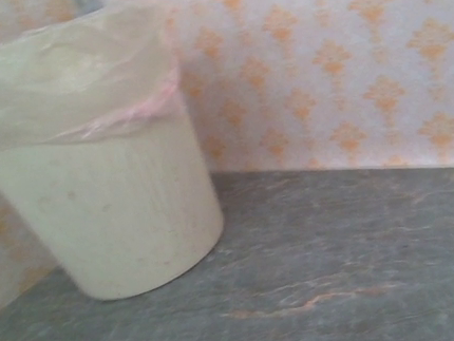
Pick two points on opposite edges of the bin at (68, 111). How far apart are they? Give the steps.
Actual size ≈ 30.6 cm
Opposite edges: (41, 29), (118, 298)
Size in pixels = √((118 - 41)² + (298 - 29)²) = 280 px
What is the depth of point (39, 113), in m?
0.375
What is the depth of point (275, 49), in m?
0.637
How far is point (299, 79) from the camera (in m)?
0.646
